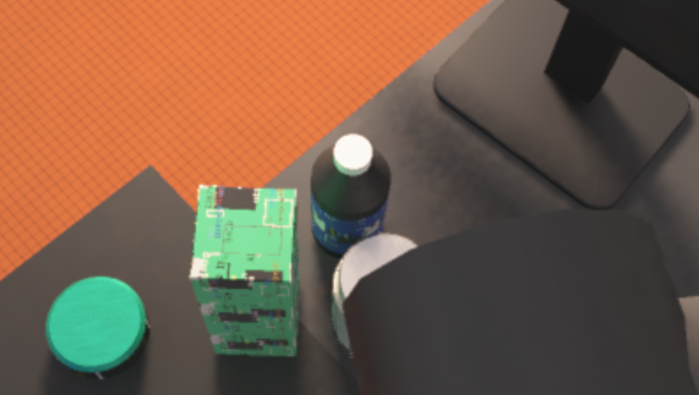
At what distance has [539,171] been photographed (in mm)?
962

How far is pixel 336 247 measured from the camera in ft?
2.955

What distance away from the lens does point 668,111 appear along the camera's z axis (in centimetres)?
98.9

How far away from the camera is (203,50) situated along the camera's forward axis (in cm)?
197.7

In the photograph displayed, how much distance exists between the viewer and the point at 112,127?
1901 mm

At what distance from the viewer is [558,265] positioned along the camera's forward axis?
0.284 meters

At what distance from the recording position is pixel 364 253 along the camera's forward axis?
796mm

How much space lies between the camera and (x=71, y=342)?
84.9cm
